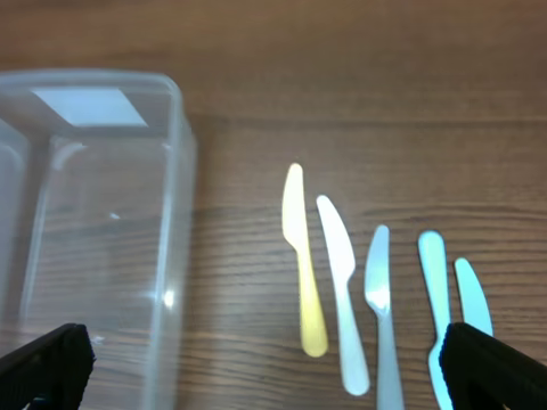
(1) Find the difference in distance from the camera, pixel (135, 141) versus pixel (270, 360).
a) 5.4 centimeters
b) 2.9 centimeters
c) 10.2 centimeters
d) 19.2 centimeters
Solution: a
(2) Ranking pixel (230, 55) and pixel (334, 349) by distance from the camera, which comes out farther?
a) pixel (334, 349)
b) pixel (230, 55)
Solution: b
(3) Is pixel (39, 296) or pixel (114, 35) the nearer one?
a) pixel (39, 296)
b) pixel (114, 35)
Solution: a
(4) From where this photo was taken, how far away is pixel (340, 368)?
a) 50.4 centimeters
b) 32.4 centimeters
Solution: b
